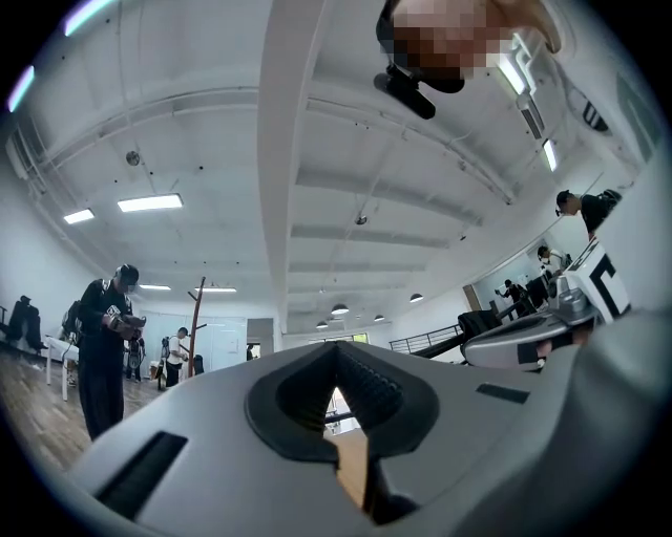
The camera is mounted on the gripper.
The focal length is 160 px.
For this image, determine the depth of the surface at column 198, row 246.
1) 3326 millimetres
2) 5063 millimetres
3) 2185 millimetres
1
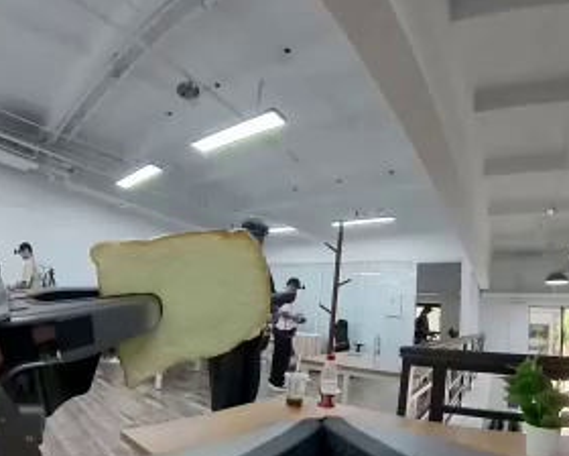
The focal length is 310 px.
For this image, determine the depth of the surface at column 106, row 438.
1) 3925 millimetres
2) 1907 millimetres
2
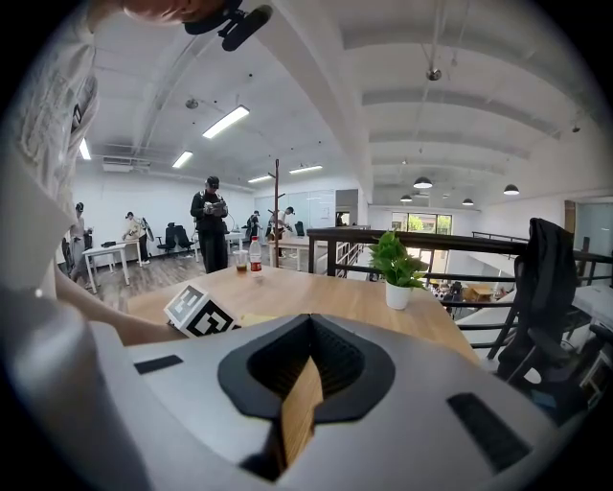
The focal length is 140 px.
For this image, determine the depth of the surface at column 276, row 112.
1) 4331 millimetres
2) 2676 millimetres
2
